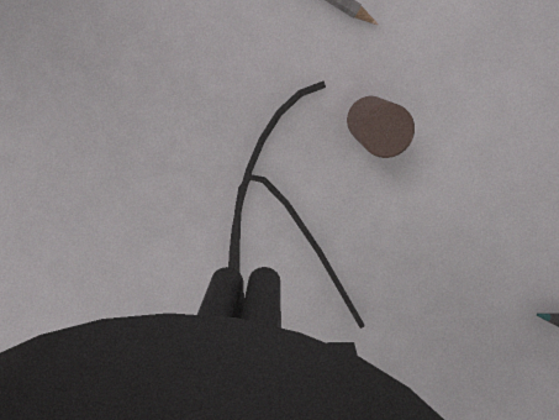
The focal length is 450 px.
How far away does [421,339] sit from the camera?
296mm

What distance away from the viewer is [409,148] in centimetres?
25.6

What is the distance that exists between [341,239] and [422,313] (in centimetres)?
7.5

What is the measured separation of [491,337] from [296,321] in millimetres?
130

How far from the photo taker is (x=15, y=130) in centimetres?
25.4

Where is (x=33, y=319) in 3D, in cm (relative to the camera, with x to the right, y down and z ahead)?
(-15.4, 6.9, 29.1)

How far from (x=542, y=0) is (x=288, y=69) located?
0.138 metres

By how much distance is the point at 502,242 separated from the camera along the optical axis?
0.899 ft

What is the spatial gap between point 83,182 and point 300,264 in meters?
0.136

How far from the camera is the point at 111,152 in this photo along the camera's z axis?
0.845 feet

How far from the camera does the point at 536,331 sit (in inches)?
11.57

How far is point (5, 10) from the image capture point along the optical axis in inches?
9.25

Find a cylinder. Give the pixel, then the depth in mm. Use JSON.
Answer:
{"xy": [380, 126], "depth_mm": 206}

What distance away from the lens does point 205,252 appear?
0.277 m

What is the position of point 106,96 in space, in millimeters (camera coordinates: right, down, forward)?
(-93, -61, 248)
